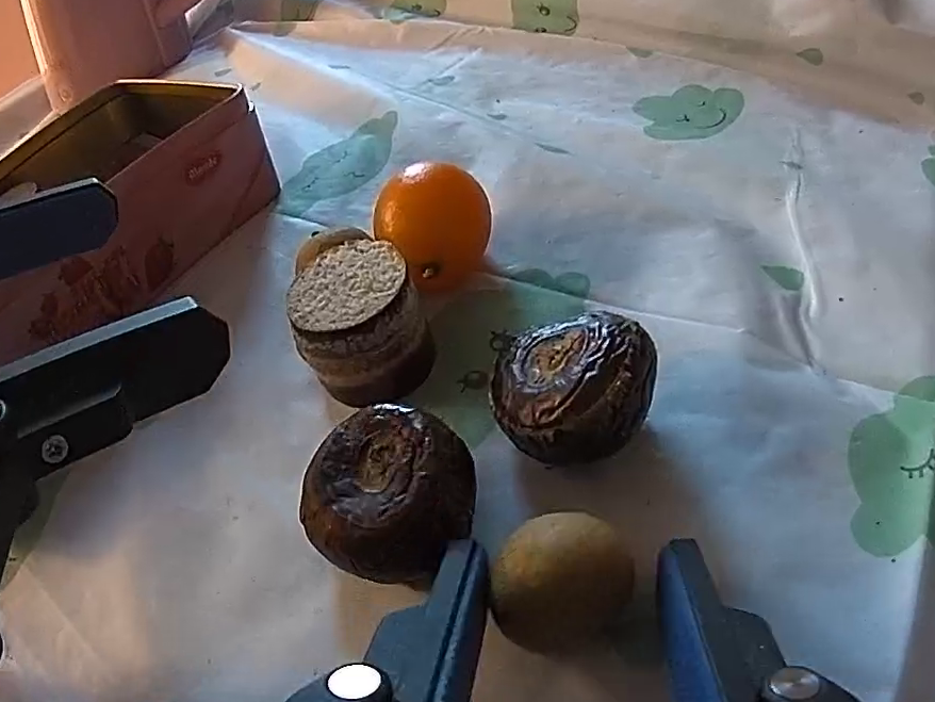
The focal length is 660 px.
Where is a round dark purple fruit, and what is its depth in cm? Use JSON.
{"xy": [573, 387], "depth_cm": 13.0}
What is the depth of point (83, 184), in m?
0.125
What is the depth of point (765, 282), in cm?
18.0
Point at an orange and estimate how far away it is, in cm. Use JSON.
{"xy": [431, 209], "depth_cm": 17.3}
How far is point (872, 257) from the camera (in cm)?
18.5
